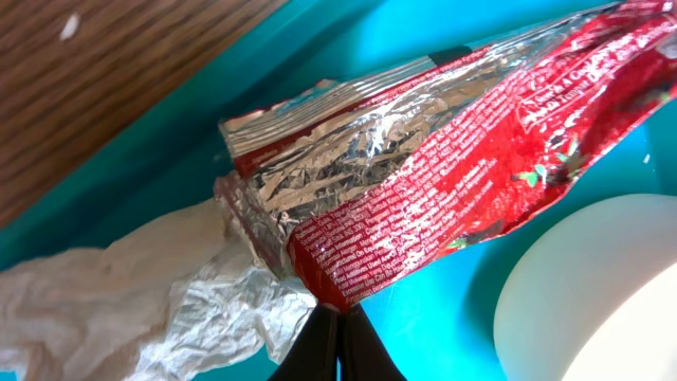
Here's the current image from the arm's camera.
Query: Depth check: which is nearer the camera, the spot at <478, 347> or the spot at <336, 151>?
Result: spot at <336, 151>
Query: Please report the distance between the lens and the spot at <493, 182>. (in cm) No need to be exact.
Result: 9
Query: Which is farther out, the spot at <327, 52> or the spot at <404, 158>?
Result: spot at <327, 52>
